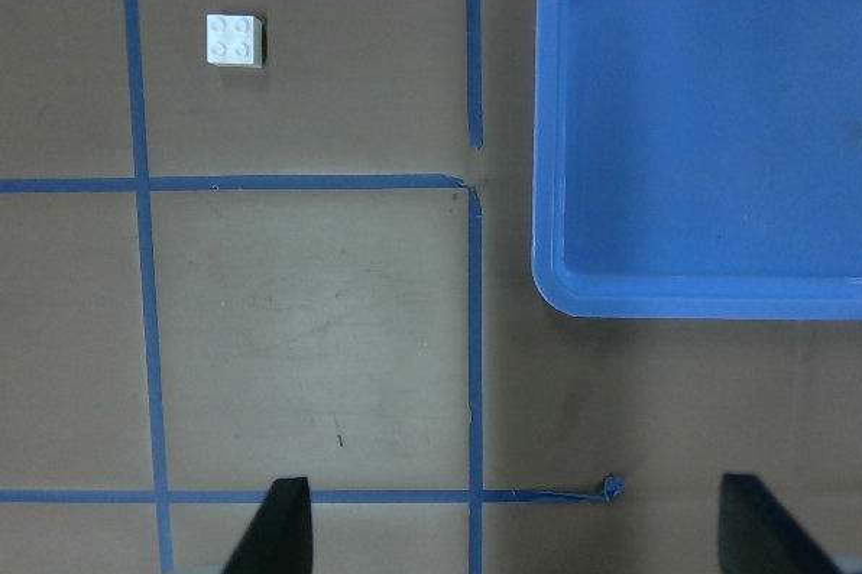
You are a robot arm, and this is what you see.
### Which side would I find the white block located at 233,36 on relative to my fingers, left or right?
Easy: left.

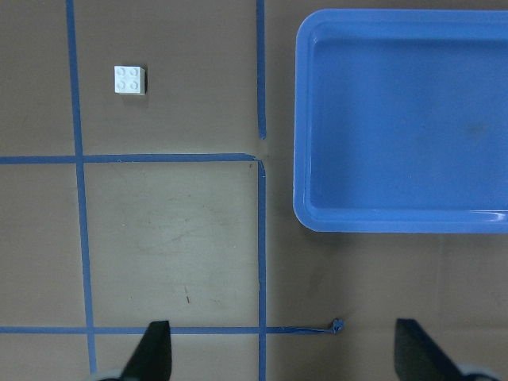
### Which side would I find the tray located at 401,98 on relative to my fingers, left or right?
Easy: right.

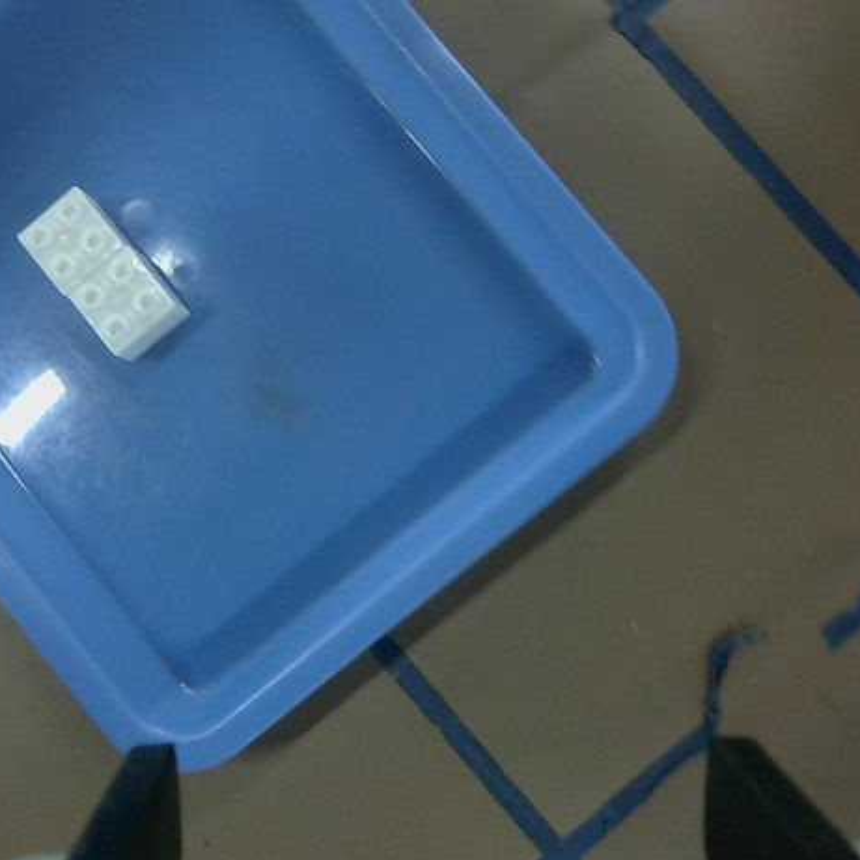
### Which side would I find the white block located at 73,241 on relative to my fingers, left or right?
Easy: left.

